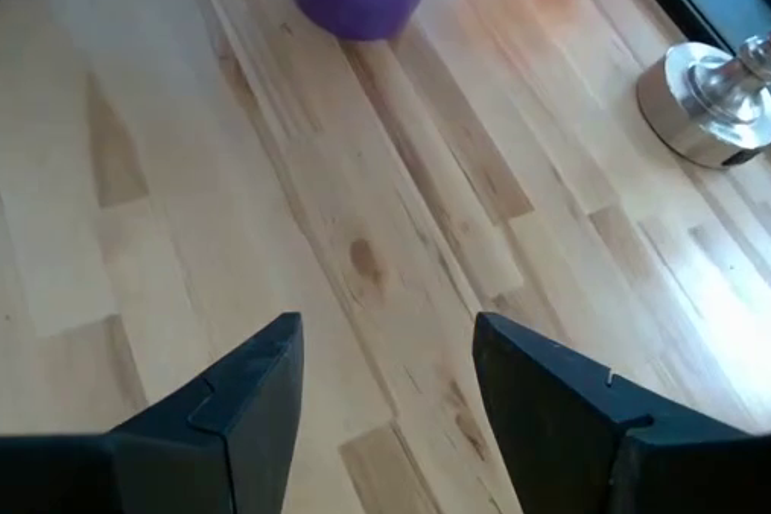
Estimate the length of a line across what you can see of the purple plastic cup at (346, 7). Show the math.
Physical size ≈ 9.5 cm
Edge pixels: (300, 7), (414, 7)
Size in pixels = 414 − 300 = 114 px
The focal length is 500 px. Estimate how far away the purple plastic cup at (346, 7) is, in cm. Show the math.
Distance from the camera = focal length × physical size ÷ size in pixels = 500 × 9.5 ÷ 114 = 41.7 cm
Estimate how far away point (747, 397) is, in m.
0.372
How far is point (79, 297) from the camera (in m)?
0.287
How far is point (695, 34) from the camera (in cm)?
54.3
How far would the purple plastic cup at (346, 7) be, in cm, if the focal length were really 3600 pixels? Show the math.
Distance from the camera = focal length × physical size ÷ size in pixels = 3600 × 9.5 ÷ 114 = 300.0 cm
